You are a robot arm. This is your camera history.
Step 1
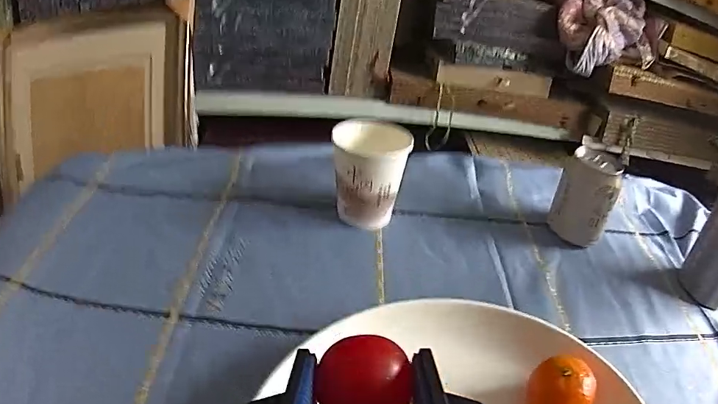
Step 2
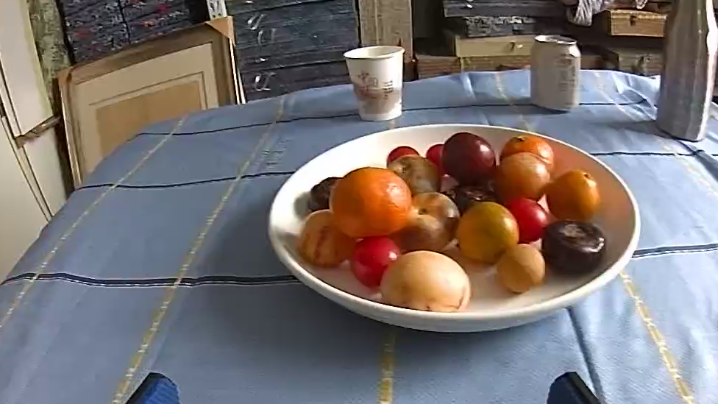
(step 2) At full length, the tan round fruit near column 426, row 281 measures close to 4.6 cm.
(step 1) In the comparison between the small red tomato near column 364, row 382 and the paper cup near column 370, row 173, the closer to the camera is the small red tomato.
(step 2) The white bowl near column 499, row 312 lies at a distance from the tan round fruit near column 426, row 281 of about 3.9 cm.
